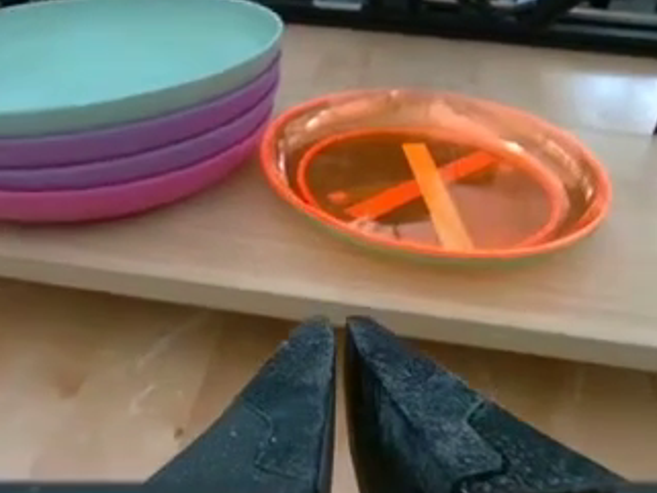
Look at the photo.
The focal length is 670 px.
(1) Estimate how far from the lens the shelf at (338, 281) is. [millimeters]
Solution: 260 millimeters
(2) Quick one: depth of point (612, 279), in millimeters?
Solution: 275 millimeters
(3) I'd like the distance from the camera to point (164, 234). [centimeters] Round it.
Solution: 27 centimeters
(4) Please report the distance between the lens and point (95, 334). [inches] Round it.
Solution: 11 inches
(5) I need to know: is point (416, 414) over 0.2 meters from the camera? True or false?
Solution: False
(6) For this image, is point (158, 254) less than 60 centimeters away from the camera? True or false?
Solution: True
